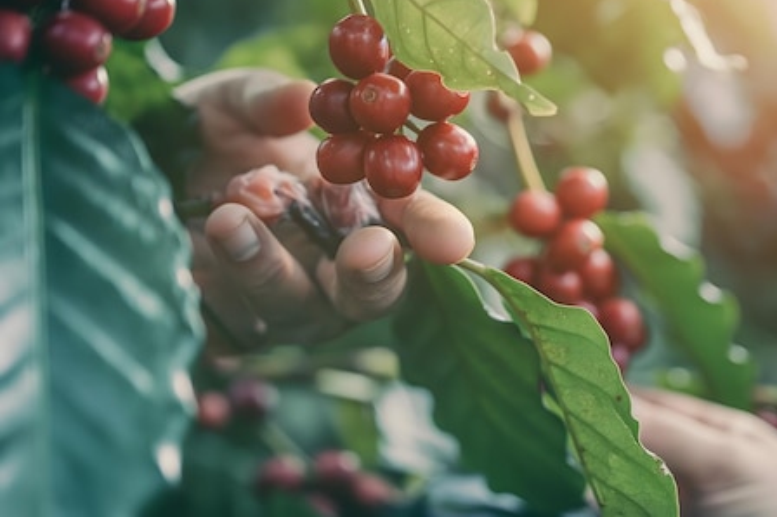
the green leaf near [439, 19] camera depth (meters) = 0.351
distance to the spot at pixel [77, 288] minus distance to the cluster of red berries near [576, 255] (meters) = -0.159
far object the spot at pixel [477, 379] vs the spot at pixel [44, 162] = spot at pixel [477, 379]
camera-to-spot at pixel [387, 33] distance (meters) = 0.359
